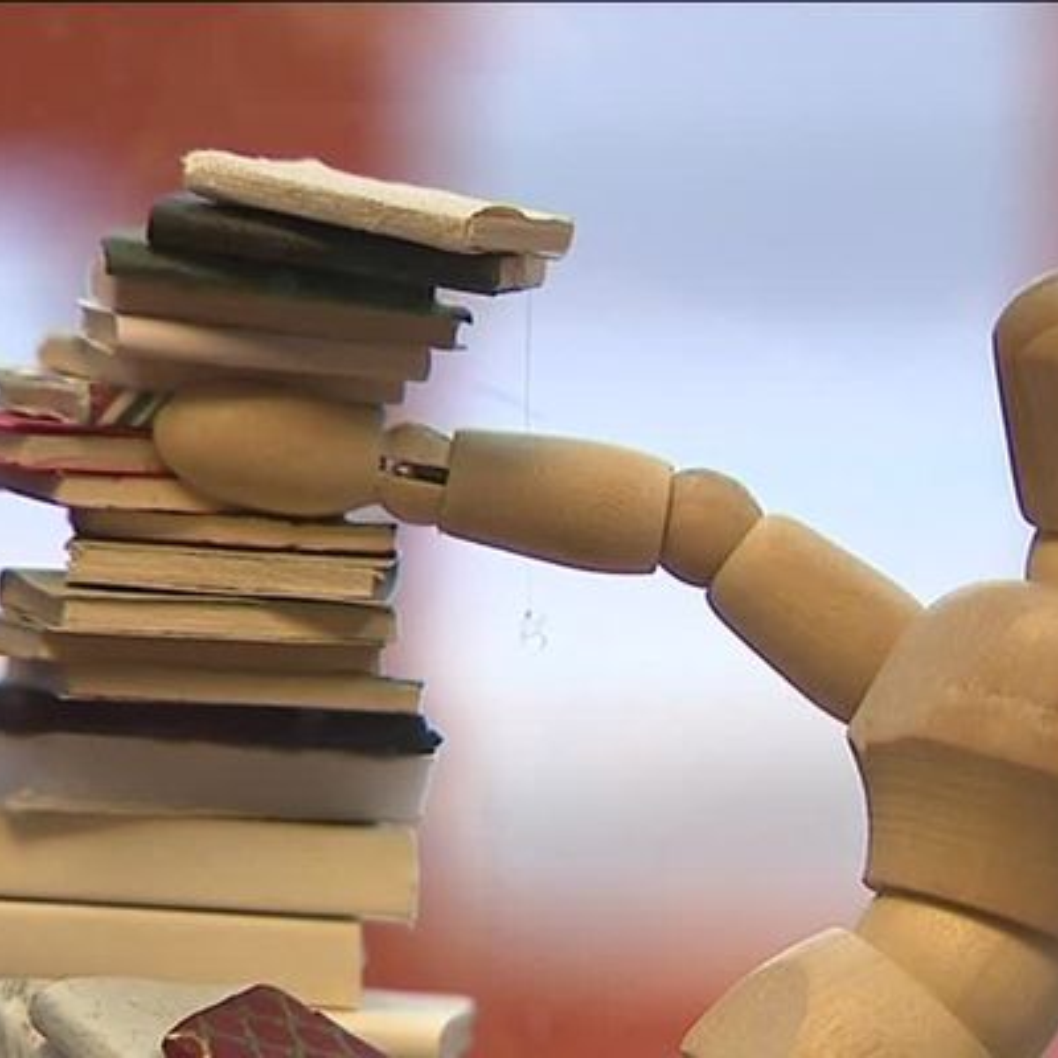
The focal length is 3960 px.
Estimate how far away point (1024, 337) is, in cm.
48.9
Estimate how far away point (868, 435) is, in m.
0.775
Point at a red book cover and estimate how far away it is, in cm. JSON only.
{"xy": [43, 443], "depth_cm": 54.3}
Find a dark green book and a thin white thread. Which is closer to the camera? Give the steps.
Dark green book: pixel (326, 247), depth ≈ 52.3 cm
Thin white thread: pixel (530, 612), depth ≈ 66.8 cm
Compare the depths: 52.3 < 66.8
Answer: dark green book
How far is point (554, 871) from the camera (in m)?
0.700
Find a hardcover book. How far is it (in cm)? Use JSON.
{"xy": [175, 776], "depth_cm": 55.5}
